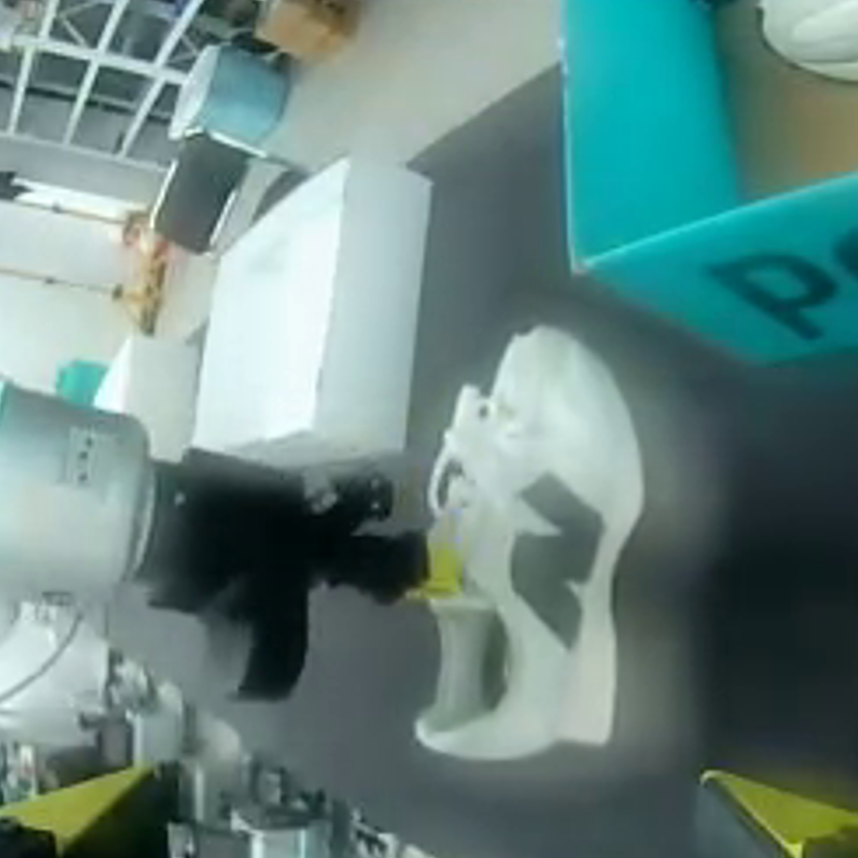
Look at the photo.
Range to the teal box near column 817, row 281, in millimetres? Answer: 281 millimetres
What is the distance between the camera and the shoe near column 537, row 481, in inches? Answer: 18.0 inches
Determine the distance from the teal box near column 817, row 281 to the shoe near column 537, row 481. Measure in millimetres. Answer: 221 millimetres
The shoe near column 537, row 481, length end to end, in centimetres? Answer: 28.0 centimetres
